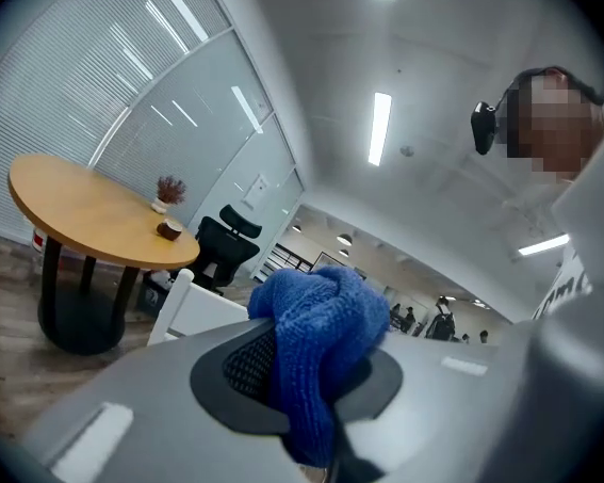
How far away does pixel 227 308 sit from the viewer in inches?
10.78

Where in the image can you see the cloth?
(322, 341)

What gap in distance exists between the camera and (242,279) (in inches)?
114.75

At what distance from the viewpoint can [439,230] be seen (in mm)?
2654

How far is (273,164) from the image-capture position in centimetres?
224.8

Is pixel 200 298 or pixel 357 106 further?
pixel 357 106

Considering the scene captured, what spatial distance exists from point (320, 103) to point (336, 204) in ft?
6.571

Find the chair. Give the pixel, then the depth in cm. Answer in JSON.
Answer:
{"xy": [195, 308], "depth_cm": 24.7}

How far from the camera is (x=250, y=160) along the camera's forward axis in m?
1.846

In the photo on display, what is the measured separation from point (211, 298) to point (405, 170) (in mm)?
3687

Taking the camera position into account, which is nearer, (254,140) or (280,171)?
(254,140)

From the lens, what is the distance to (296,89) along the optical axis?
1.719 metres

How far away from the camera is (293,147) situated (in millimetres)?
2406

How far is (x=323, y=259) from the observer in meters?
2.650

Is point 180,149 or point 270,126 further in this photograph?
point 270,126

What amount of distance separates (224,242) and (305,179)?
2.585 m

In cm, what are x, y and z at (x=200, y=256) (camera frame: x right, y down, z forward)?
(-90.1, 13.8, 127.6)

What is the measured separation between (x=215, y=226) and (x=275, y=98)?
5.740 feet

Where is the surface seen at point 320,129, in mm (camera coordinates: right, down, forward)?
(378, -2171, 2730)
